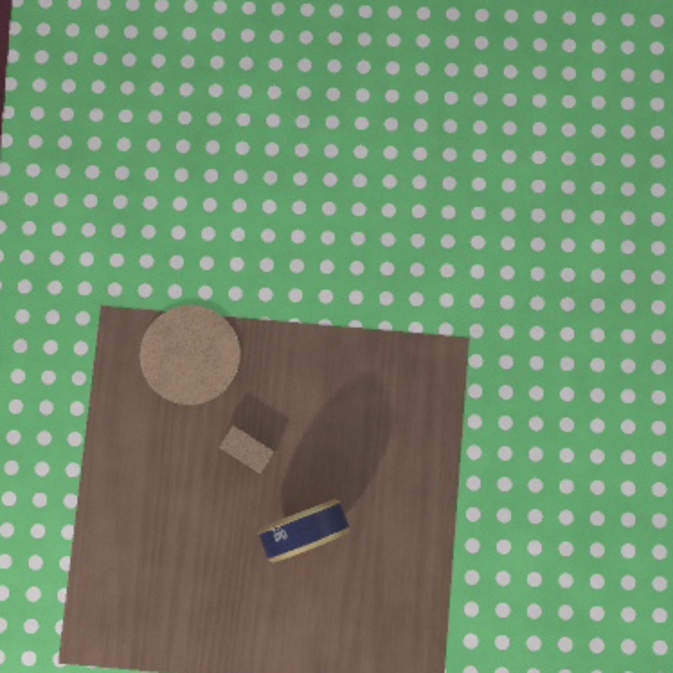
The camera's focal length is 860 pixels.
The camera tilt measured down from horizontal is 80°.
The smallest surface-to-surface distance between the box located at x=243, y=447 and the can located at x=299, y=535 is 5 centimetres.
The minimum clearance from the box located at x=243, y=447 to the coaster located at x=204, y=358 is 4 centimetres.
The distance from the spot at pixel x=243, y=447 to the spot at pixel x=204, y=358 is 10 centimetres.
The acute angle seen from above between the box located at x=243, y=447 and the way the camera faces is 54°.
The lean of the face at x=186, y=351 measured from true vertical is 90°.
